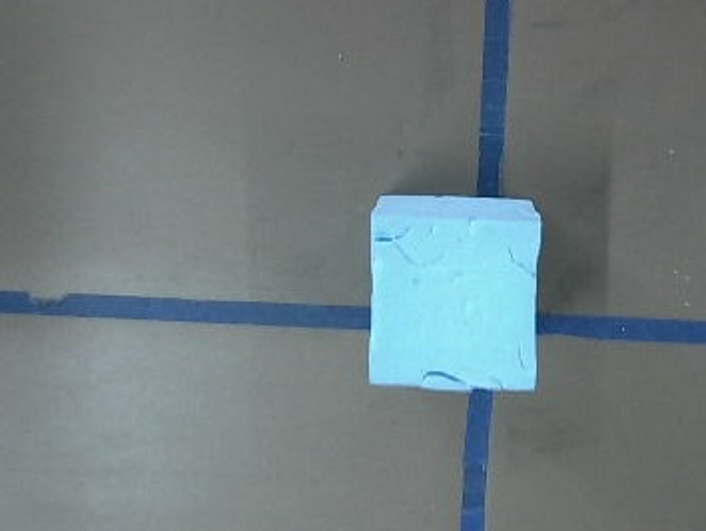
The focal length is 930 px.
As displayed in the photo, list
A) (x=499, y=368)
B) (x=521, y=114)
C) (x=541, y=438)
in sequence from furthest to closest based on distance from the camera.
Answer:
1. (x=541, y=438)
2. (x=521, y=114)
3. (x=499, y=368)

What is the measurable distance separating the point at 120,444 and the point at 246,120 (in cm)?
15.0

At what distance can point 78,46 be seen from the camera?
1.236 ft

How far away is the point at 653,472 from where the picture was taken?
38.4 cm

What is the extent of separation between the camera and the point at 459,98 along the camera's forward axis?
1.192 ft

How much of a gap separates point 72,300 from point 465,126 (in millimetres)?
178

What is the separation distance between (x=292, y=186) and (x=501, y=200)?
0.277 ft

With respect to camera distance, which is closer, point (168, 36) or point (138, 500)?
point (168, 36)

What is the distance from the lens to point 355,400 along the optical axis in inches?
15.49

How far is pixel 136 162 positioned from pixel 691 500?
0.271 meters

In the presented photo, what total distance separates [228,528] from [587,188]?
8.39 inches

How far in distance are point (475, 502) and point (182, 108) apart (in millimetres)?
204

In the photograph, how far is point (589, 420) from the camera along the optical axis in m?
0.383

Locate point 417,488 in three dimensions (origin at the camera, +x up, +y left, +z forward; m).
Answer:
(-0.096, -0.028, 0.398)

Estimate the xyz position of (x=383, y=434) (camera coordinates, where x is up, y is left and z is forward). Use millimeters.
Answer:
(-72, -13, 395)

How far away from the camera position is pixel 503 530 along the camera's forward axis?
397 millimetres

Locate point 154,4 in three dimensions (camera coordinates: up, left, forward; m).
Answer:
(0.101, 0.076, 0.370)

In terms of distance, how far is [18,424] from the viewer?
0.412 meters

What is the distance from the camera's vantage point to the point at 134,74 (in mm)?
376

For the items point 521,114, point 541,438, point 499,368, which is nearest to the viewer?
point 499,368

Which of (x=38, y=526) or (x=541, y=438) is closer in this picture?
(x=541, y=438)

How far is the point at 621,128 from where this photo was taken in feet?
1.175

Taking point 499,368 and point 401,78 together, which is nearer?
point 499,368
